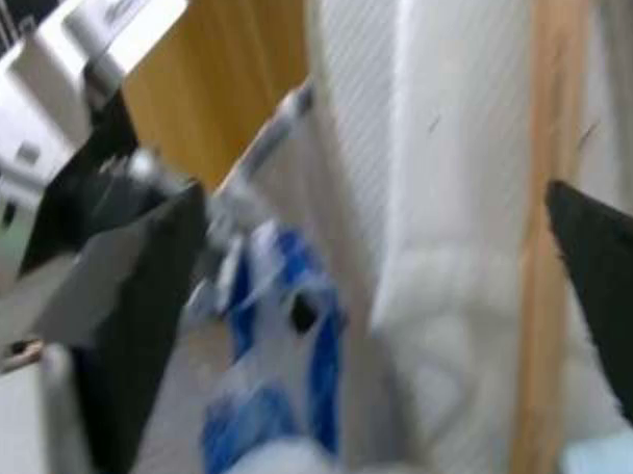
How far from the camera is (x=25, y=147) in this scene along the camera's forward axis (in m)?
0.18

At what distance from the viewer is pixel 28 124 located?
0.17 m

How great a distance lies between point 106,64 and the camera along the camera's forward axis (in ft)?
0.58

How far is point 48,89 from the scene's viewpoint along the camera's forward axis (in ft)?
0.57
